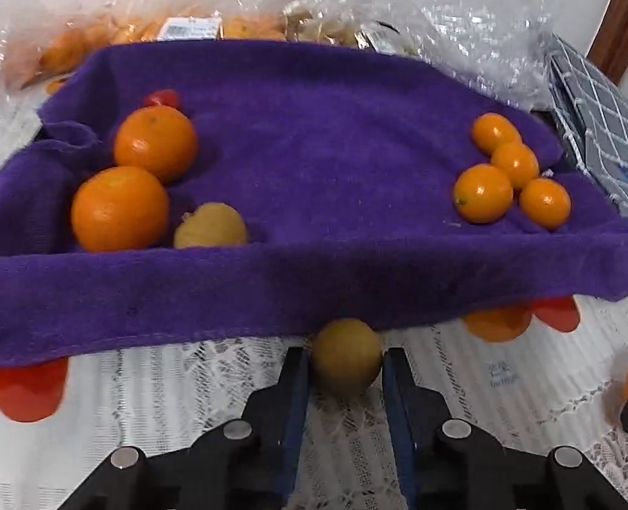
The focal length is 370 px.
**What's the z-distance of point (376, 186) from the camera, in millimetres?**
198 millimeters, roughly.

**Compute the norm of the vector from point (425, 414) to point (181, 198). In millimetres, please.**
roughly 139 millimeters

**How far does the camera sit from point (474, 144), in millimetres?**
The camera is 248 millimeters from point (474, 144).

